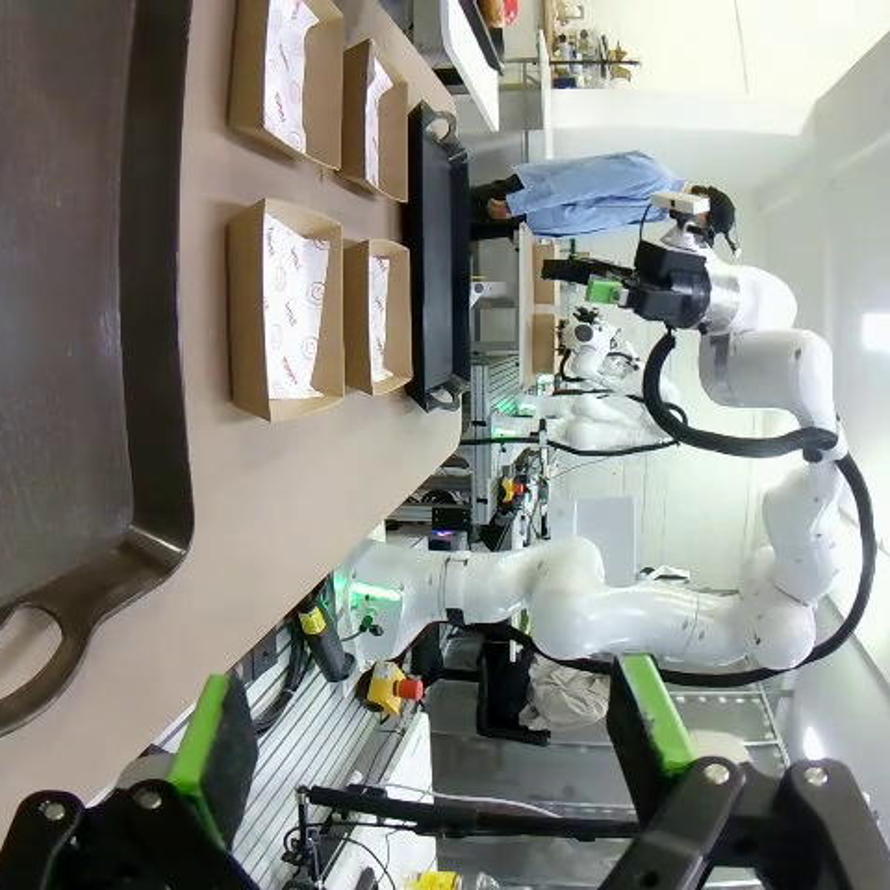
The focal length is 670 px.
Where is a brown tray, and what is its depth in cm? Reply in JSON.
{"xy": [30, 462], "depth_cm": 25.1}
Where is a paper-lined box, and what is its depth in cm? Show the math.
Position in the image: (286, 366)
Edges: (284, 202), (287, 417)
Size in the image = sqrt((287 - 284)^2 + (417 - 202)^2) = 215 px
Actual size ≈ 15.6 cm
Distance from the camera = focal length * actual size / size in the image = 670 * 15.6 / 215 = 48.6 cm
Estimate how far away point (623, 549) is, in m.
2.715
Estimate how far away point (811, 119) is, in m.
3.757
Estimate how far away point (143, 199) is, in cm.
29.9
